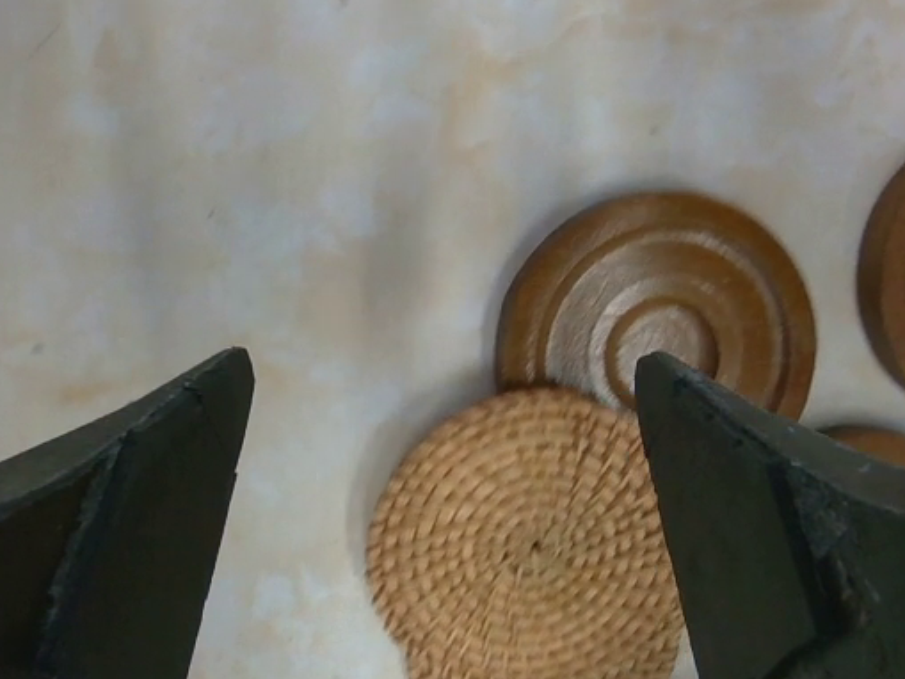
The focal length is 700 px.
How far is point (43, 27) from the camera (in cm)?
20.4
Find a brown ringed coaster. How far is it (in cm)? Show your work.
Pixel: (672, 272)
Edges: (511, 291), (810, 309)
Apparent span = √((810 − 511)² + (309 − 291)²) = 300 px
Physical span ≈ 10.4 cm
Distance from the camera = focal length × physical span ÷ apparent span = 700 × 10.4 ÷ 300 = 24.3 cm
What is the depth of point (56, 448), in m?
0.094
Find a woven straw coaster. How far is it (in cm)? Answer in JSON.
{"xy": [520, 566], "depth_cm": 22.6}
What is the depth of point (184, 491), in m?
0.112
